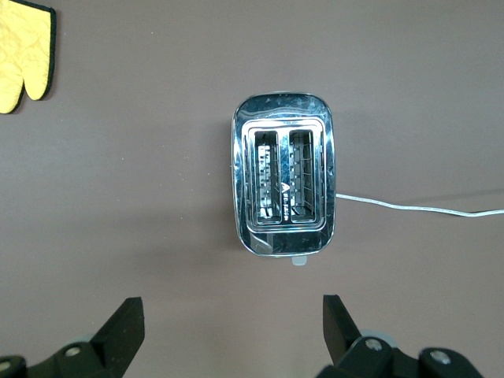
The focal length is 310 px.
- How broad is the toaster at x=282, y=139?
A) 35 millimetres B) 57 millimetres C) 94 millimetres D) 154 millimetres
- D
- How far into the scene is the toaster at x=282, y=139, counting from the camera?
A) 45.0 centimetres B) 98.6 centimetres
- A
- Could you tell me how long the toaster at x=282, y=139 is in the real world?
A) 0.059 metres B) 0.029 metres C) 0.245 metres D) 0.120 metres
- C
